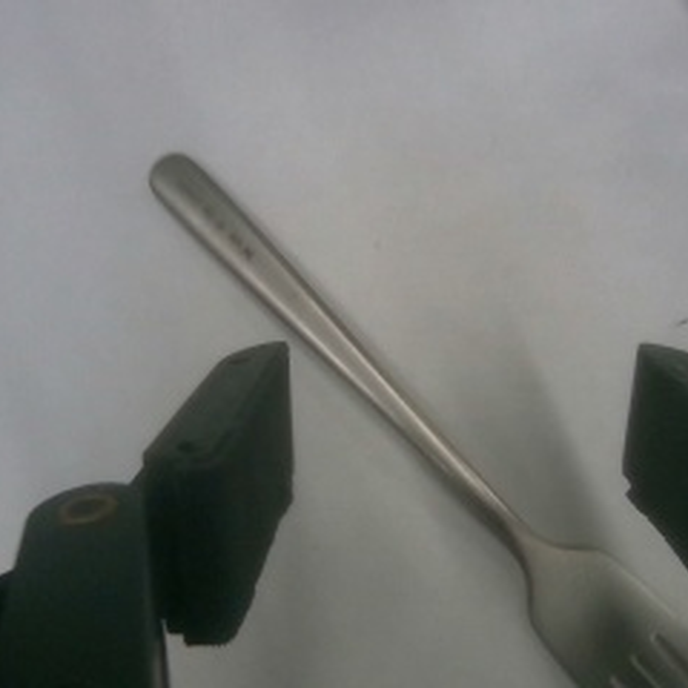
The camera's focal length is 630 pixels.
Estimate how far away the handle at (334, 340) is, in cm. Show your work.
Physical size ≈ 12.5 cm
Edges: (157, 163), (526, 532)
Size in pixels = √((526 - 157)² + (532 - 163)²) = 522 px
Distance from the camera = focal length · physical size / size in pixels = 630 · 12.5 / 522 = 15.1 cm
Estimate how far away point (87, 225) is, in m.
0.158
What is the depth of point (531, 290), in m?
0.144
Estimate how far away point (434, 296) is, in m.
0.146
